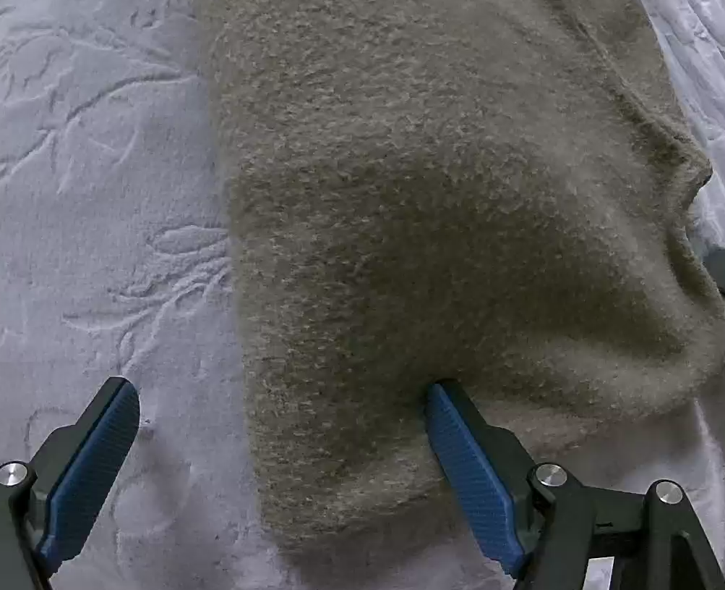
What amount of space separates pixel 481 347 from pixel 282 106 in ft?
0.290

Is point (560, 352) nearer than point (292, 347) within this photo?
No

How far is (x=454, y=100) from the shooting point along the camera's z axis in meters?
0.119

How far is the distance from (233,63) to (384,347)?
0.288 ft

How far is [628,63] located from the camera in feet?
0.550

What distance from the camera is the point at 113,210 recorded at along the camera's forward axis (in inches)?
4.65

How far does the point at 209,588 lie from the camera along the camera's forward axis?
12.1 centimetres

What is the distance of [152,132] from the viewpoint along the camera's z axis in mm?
123

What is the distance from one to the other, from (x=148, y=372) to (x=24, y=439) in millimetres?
50

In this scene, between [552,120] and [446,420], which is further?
[552,120]

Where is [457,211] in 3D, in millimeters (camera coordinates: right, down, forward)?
(26, -22, 118)

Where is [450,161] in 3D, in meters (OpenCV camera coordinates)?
(0.025, -0.036, 0.116)

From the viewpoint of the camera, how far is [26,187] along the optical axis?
0.356 feet

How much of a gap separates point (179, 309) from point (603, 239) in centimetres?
14.6

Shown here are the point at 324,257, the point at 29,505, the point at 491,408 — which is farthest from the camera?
the point at 491,408

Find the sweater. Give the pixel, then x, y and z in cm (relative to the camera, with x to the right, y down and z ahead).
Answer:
(422, 132), at (1.7, -4.3, 11.3)

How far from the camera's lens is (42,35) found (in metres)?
0.110

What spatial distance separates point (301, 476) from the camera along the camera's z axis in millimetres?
113
